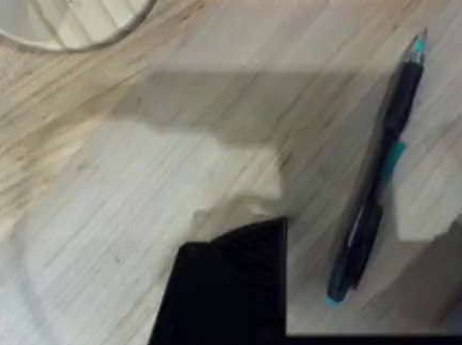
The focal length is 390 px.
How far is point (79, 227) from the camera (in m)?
0.201
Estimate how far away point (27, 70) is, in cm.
19.2
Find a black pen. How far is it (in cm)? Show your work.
Position in the image: (366, 216)
Endpoints: (339, 301), (423, 31)
Size in the image = √((423 − 339)² + (301 − 31)²) = 283 px
True size ≈ 14.7 cm
Depth = focal length × true size ÷ size in the image = 390 × 14.7 ÷ 283 = 20.3 cm
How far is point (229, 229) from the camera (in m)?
0.206
